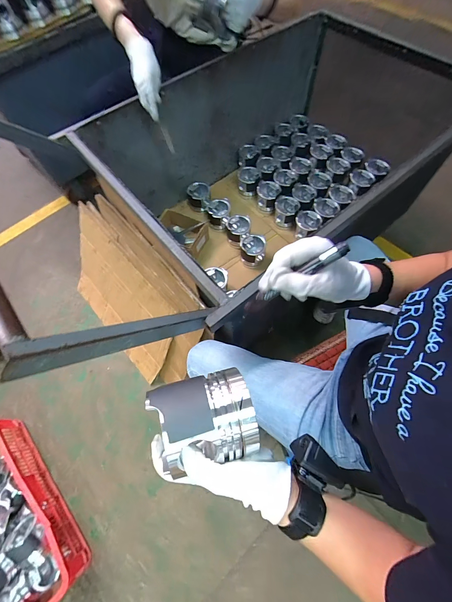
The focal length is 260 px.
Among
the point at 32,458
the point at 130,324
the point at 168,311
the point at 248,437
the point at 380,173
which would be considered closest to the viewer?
the point at 248,437

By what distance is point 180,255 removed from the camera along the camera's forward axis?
0.56 m

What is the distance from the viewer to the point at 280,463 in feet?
1.01

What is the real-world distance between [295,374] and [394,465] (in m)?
0.32

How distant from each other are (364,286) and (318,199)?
0.88 meters

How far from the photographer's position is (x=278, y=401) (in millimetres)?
534

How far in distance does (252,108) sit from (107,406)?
152.3 centimetres

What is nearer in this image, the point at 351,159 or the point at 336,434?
the point at 336,434

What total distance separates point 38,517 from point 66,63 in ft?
5.04

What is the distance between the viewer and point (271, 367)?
58.9 centimetres

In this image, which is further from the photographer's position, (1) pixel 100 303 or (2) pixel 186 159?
(1) pixel 100 303

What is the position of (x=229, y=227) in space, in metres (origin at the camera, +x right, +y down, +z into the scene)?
(0.016, -0.297, 1.052)

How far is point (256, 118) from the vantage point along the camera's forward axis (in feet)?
4.37

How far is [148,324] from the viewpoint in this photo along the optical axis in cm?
38.6

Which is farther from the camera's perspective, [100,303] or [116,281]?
[100,303]

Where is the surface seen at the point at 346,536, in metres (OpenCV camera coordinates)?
(0.129, 0.253, 0.281)

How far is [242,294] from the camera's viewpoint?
1.676 ft

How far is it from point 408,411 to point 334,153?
1.25m

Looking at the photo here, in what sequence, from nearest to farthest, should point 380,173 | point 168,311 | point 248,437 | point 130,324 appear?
point 248,437
point 130,324
point 168,311
point 380,173

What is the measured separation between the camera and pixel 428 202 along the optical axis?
1.10m

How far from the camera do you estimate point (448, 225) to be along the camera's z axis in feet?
3.79

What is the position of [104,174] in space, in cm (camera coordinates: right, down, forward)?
(-30.7, -32.0, 66.4)

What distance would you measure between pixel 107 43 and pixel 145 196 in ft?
1.54
